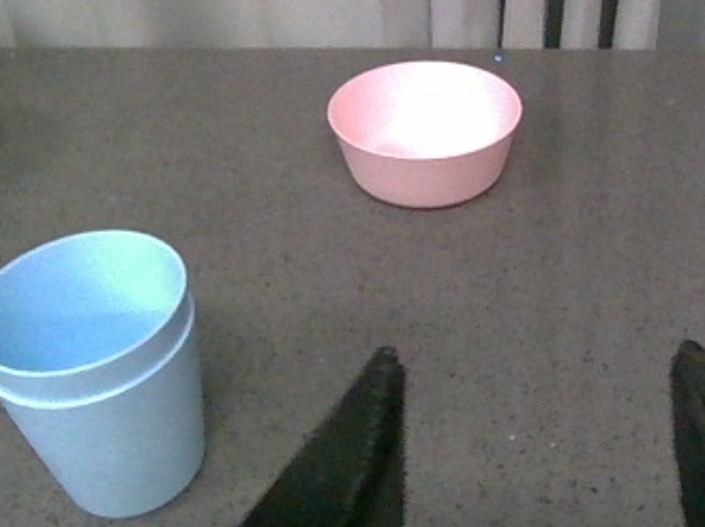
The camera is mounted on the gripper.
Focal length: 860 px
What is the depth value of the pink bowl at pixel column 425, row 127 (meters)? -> 0.592 meters
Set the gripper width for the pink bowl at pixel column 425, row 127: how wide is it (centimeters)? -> 11.1 centimeters
